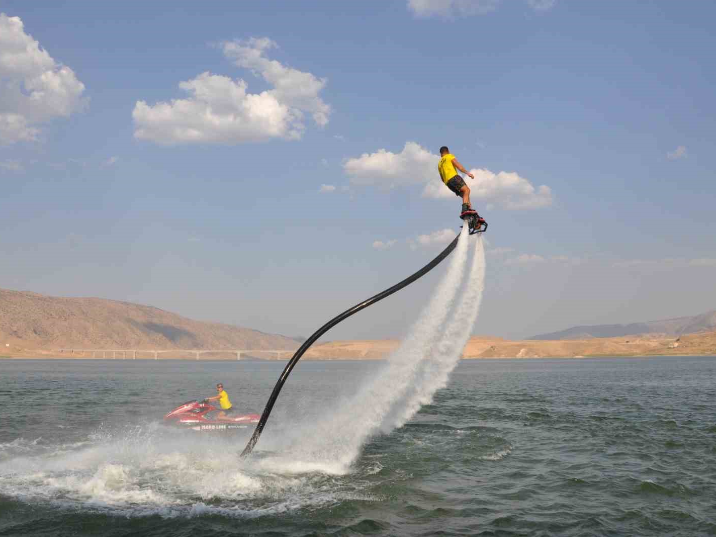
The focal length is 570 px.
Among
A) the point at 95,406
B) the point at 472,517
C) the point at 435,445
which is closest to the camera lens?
the point at 472,517

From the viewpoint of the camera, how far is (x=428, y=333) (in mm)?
19436

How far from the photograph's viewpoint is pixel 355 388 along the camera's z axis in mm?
21535

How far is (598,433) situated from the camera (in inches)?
1158

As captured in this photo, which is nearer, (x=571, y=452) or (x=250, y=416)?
(x=571, y=452)

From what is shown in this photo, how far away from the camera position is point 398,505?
1654 centimetres

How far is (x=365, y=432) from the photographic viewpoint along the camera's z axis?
2211 centimetres

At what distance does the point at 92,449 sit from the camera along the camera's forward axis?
23848mm

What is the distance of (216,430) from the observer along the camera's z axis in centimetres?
3171

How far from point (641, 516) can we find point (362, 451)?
11.6 m

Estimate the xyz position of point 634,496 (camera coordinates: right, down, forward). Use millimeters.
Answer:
(8348, 6886, 17546)

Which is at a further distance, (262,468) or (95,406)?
(95,406)

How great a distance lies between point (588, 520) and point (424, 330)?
7.22 meters

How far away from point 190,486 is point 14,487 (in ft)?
18.0

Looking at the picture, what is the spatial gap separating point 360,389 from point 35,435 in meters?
18.8

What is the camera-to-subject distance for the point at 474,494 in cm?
1780

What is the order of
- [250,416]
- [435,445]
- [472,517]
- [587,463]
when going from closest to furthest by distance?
[472,517]
[587,463]
[435,445]
[250,416]

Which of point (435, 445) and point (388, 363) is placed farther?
point (435, 445)

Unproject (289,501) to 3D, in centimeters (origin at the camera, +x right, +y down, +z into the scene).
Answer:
(-196, 672, 1643)

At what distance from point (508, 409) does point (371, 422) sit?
22481 millimetres

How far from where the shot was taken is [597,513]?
52.1 ft

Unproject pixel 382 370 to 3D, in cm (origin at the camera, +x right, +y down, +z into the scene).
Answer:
(87, 365, 2049)

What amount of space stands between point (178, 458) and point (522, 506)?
12.6 meters
